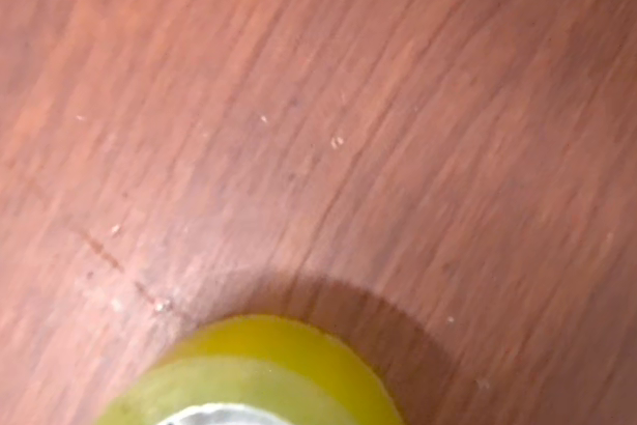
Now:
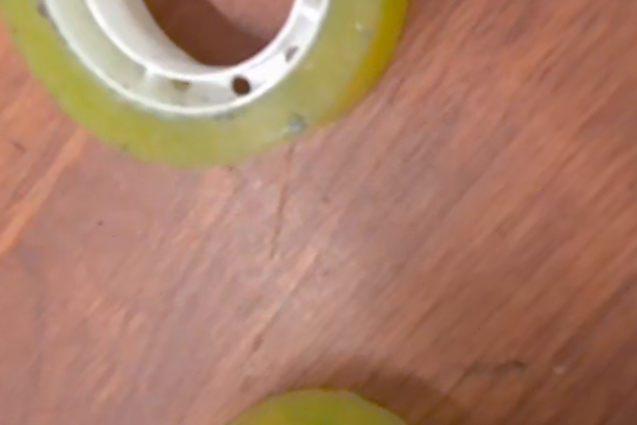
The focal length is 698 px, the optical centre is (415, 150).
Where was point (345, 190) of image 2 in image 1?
out of view
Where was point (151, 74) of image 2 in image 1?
out of view
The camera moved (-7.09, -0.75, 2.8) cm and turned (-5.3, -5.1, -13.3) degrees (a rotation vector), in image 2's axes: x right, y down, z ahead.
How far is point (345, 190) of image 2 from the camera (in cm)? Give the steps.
Same point in image 1: out of view, so can't triangulate
Depth by eye: about 9.4 cm
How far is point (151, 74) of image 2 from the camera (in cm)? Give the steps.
Same point in image 1: out of view, so can't triangulate
Depth by eye: about 8.3 cm
